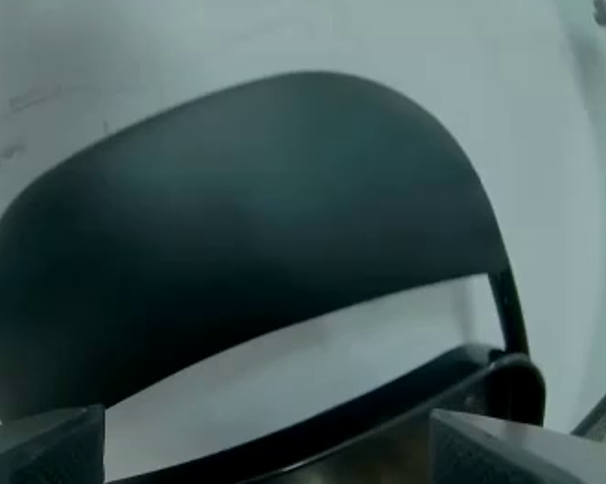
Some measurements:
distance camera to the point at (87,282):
15.1 cm
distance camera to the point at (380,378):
28.0 cm
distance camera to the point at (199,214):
16.6 cm
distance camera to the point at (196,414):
22.8 cm
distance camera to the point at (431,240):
19.4 cm
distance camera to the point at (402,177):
19.1 cm
